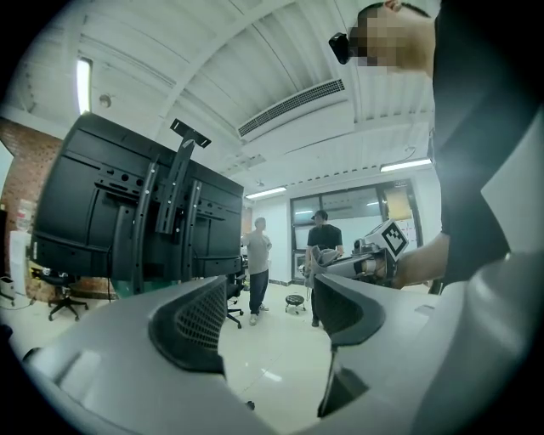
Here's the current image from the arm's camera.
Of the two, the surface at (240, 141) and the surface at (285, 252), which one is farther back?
the surface at (285, 252)

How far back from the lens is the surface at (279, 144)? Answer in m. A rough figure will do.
1.8 metres

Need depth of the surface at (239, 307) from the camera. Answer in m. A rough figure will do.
2.0 metres

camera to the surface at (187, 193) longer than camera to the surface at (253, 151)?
no

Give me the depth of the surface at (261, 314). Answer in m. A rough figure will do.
1.9 metres

